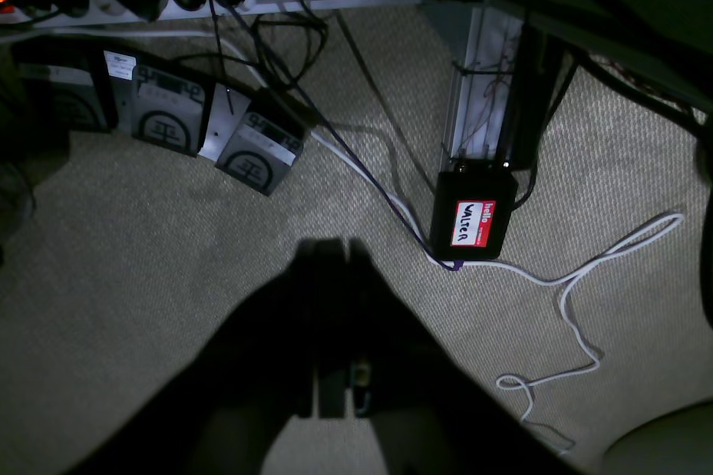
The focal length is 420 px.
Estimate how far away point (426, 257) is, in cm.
58.2
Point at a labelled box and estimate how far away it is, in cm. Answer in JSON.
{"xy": [471, 219], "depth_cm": 49.3}
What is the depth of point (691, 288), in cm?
58.4
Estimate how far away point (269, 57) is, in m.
0.447
